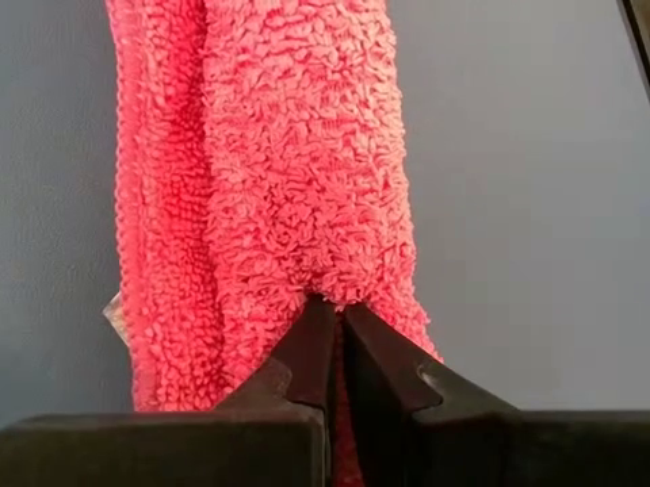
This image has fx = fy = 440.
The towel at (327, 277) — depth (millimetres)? 104
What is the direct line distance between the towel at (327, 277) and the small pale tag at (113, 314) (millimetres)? 56
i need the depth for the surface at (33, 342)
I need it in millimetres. 98
